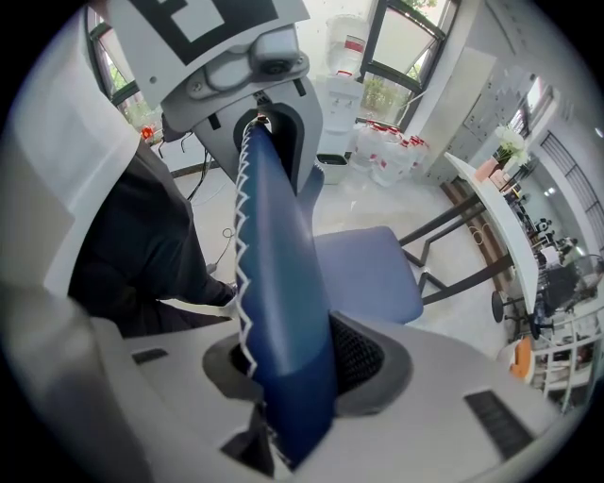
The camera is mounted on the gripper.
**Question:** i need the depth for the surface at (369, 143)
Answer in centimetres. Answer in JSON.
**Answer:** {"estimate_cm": 120.1}

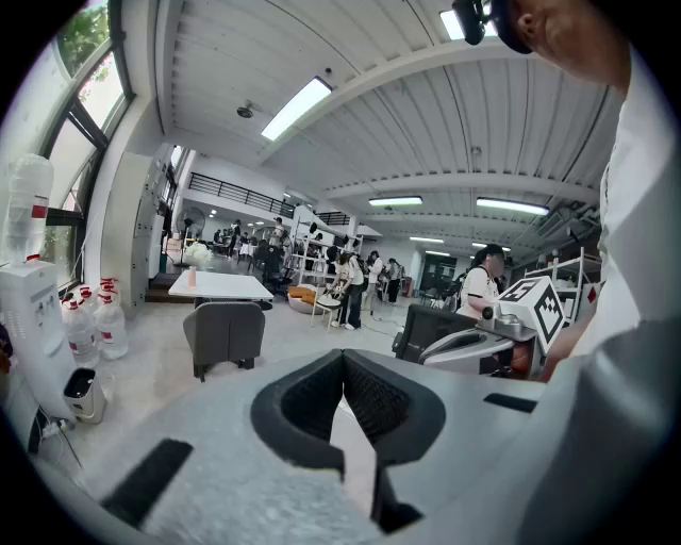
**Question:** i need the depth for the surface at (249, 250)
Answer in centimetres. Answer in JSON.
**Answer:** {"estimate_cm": 442.5}

